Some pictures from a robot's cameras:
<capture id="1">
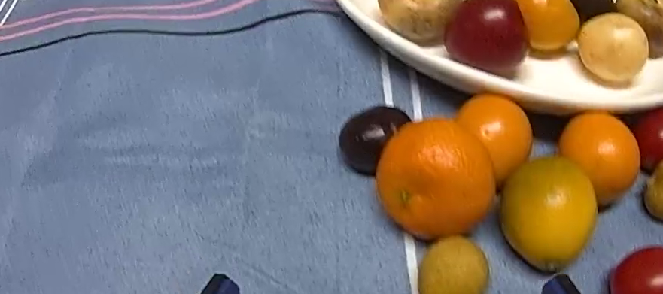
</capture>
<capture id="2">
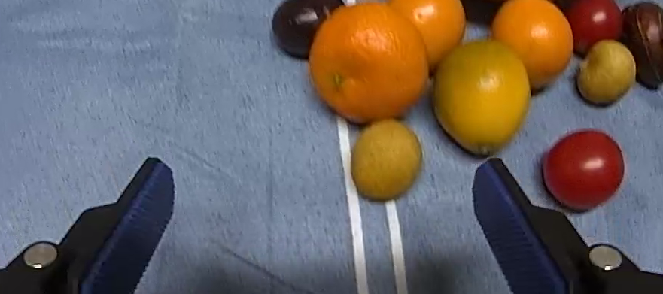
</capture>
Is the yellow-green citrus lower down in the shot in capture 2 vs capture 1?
No
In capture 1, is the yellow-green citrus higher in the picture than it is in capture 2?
No
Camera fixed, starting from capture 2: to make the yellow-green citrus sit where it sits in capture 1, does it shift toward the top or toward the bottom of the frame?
Toward the bottom
